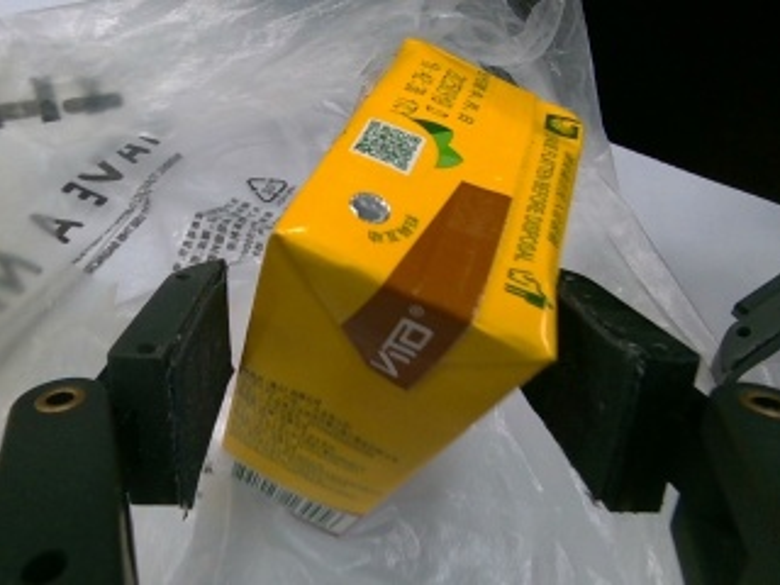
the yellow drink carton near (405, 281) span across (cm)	3.9
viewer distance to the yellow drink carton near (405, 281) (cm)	6.9
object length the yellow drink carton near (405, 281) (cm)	11.4
